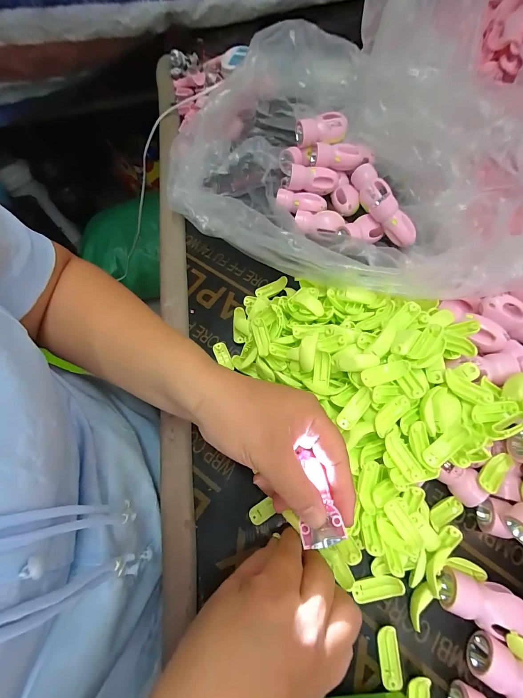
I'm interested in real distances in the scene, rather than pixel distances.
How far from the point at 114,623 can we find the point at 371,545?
0.21 m

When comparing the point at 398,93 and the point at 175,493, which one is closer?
the point at 175,493

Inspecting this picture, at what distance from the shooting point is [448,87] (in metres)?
0.34

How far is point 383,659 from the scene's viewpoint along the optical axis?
0.800 feet

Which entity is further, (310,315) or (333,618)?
(310,315)

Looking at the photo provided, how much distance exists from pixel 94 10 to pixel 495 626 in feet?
3.27

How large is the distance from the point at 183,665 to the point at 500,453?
29.2 cm

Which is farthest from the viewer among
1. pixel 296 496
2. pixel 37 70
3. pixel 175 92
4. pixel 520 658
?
pixel 37 70

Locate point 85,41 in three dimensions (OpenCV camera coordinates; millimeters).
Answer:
(-336, -586, 583)

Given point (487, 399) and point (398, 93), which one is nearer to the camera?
point (487, 399)

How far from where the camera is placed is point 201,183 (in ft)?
1.32

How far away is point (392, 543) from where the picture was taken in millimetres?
258

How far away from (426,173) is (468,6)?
174 mm

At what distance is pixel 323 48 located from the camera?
0.38 meters

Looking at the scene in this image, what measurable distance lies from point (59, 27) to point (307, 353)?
0.77m

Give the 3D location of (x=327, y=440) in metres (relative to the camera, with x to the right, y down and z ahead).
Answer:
(0.047, 0.065, 0.216)

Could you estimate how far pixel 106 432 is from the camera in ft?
0.93

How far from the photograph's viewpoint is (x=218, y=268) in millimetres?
403

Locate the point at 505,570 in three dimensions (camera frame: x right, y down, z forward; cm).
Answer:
(21.4, 19.3, 26.7)

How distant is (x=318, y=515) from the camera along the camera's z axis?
0.668 ft

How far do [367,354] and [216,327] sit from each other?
0.18 m

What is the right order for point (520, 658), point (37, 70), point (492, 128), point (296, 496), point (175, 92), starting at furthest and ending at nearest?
point (37, 70) → point (175, 92) → point (492, 128) → point (520, 658) → point (296, 496)

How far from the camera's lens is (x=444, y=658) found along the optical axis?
24.6cm
